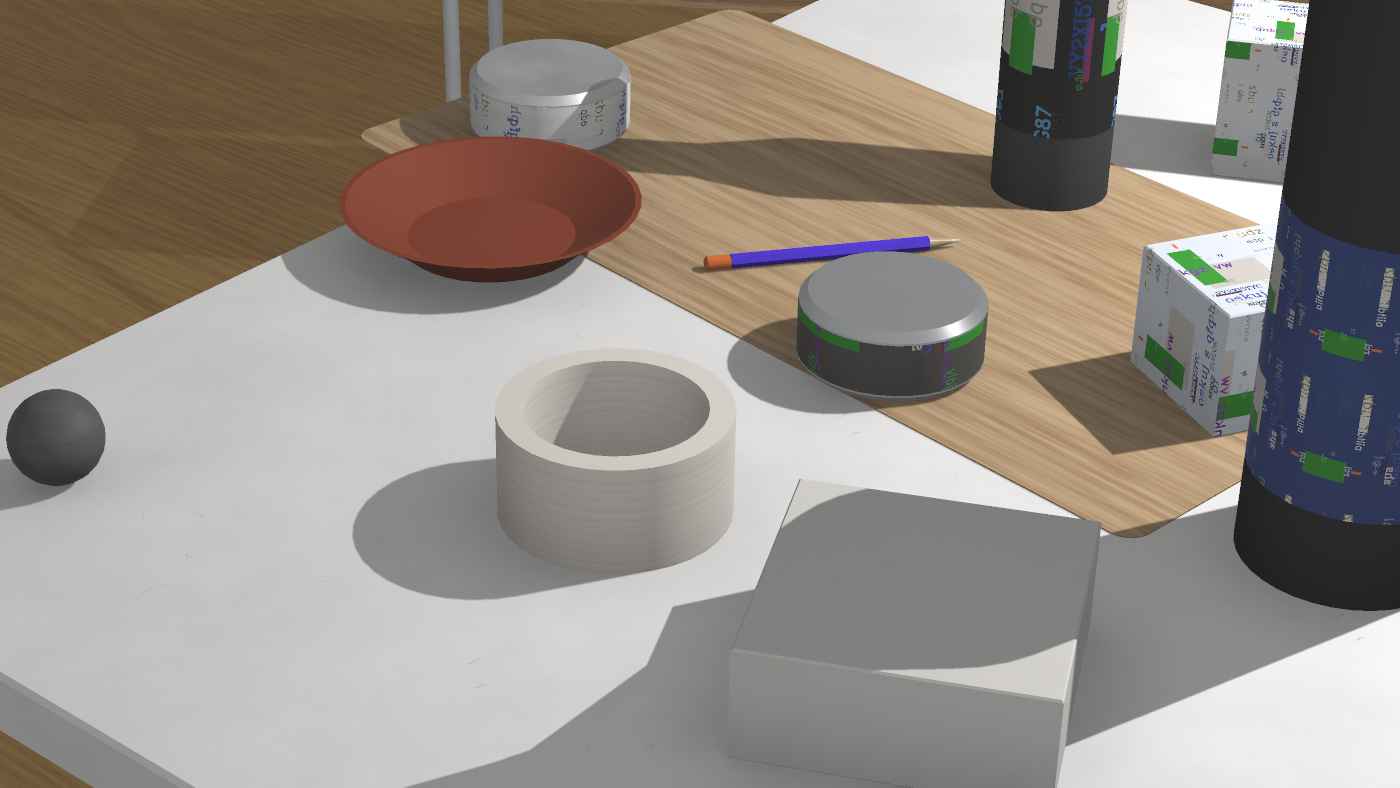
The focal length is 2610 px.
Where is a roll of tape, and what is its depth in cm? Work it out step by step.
Pixel: (615, 492)
Edges: (496, 461), (734, 461)
Apparent span = 734 − 496 = 238 px
Actual span ≈ 9.5 cm
Distance = focal length × actual span ÷ apparent span = 2610 × 9.5 ÷ 238 = 104.2 cm
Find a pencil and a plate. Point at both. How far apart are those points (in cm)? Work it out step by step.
Pencil: at (821, 252), depth ≈ 126.5 cm
Plate: at (490, 206), depth ≈ 130.5 cm
Gap across the image ≈ 16.5 cm
Depth gap = 130.5 − 126.5 = 4.0 cm
Straight-line distance = √(gap across the image² + depth gap²) = √(16.5² + 4.0²) = 17.0 cm
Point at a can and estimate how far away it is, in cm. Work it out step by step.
Pixel: (891, 326)
Edges: (797, 321), (985, 331)
Apparent span = √((985 − 797)² + (331 − 321)²) = 188 px
Actual span ≈ 8.3 cm
Distance = focal length × actual span ÷ apparent span = 2610 × 8.3 ÷ 188 = 115.2 cm
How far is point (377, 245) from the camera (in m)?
1.224
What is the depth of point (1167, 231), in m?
1.303
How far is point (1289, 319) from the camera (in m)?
0.984
